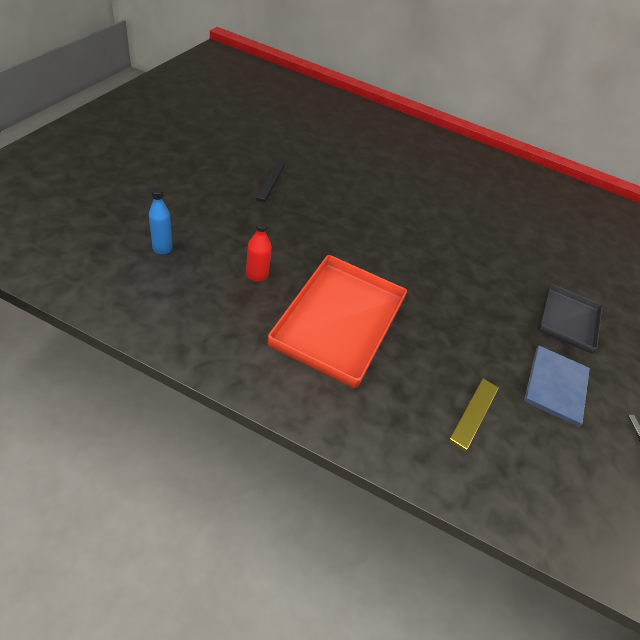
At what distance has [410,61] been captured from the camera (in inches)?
128.80

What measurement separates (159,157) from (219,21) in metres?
2.302

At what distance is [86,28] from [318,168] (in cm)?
293.9

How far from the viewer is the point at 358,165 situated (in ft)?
6.881

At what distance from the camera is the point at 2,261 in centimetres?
148.1

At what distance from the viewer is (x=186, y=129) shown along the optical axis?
81.39 inches

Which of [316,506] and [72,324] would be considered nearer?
[72,324]

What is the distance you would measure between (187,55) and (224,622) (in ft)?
8.032

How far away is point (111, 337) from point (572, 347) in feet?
4.508

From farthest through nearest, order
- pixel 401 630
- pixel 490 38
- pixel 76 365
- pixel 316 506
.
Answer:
1. pixel 490 38
2. pixel 76 365
3. pixel 316 506
4. pixel 401 630

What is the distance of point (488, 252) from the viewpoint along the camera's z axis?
1.865 meters

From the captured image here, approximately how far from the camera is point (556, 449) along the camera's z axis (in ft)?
4.490

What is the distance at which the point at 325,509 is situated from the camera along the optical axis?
2.131 metres

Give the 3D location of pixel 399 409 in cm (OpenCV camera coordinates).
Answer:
(21.2, 23.8, 137.1)

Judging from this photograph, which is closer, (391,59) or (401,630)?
(401,630)

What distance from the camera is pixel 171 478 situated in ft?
6.929

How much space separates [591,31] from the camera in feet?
9.089

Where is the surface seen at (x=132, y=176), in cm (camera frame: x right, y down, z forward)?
(-66.3, -50.7, 182.2)

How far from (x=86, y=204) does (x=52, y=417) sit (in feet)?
3.331

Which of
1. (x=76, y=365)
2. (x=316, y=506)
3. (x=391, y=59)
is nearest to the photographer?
(x=316, y=506)

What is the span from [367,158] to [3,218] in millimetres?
1346

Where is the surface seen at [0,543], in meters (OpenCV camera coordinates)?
(-1.155, 0.808, 1.863)

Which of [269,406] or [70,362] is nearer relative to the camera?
[269,406]
